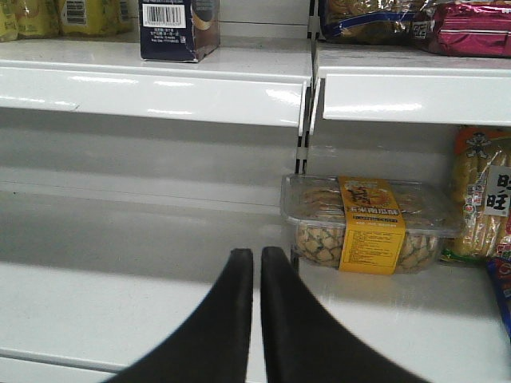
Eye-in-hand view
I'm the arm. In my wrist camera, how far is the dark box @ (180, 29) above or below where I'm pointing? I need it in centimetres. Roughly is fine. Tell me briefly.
You need 7 cm up.
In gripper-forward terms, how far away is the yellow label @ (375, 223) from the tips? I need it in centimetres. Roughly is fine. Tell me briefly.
Approximately 34 cm.
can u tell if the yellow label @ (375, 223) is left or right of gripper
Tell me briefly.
Hmm, right.
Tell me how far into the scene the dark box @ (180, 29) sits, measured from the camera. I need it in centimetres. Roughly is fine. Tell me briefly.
Approximately 29 cm.
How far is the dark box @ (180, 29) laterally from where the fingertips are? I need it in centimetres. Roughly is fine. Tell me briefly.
For the dark box @ (180, 29): 5 cm left.
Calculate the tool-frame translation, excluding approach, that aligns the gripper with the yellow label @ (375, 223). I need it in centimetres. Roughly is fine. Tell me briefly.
Go 16 cm right and 16 cm down.
